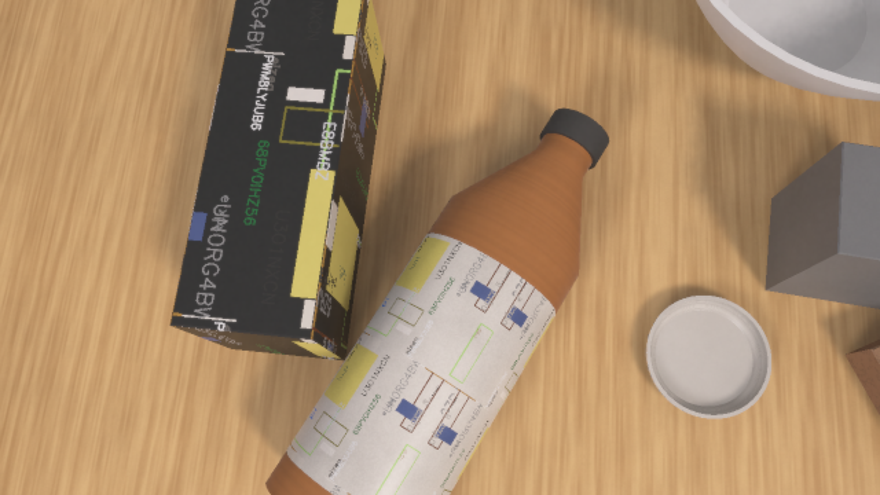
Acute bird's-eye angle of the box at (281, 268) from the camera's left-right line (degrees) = 84
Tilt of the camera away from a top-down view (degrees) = 15
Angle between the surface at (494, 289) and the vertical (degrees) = 77
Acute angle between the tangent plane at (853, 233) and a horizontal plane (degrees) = 0
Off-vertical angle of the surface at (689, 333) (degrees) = 90
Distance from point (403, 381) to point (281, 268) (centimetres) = 7
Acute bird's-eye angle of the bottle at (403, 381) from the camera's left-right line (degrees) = 58
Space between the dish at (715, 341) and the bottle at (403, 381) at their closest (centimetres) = 5
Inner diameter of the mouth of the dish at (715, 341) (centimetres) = 5
